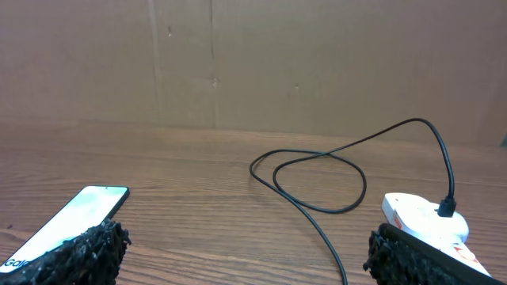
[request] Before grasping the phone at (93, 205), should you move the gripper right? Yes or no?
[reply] No.
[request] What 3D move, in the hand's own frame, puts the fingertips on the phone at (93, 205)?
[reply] Left: 229 mm, down: 166 mm and forward: 224 mm.
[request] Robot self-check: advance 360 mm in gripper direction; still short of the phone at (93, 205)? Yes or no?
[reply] No.
